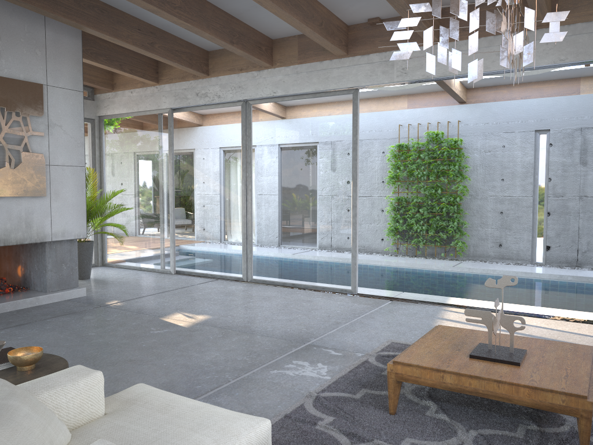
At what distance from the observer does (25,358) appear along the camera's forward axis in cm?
272

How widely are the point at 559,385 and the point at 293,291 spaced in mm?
4596

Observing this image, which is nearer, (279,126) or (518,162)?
(279,126)

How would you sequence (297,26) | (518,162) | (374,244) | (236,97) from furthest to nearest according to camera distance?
(374,244) → (518,162) → (236,97) → (297,26)

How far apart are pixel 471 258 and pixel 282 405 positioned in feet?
25.1

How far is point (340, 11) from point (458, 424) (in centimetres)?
488

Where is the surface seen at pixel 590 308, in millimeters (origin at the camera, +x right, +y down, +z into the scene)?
(3648, 1067, 6375)

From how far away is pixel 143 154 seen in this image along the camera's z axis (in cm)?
879

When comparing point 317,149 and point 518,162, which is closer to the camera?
point 317,149

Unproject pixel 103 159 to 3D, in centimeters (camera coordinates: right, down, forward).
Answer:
(-350, -115, 934)

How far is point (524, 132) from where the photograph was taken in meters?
9.50

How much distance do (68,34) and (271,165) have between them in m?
3.13

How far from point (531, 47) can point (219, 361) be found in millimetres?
3199

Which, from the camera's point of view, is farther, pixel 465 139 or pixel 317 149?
pixel 465 139

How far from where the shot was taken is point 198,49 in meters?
7.62

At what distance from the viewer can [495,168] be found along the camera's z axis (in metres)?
9.81

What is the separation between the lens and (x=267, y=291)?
7.11 meters

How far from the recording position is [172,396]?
278 cm

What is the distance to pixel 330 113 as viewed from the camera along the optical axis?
6.98 m

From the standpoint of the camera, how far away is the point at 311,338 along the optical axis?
192 inches

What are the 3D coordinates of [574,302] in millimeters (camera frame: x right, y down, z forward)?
(3641, 1044, 6735)

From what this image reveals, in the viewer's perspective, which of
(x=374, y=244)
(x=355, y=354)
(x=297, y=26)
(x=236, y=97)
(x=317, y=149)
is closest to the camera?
(x=355, y=354)

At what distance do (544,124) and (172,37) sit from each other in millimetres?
6636
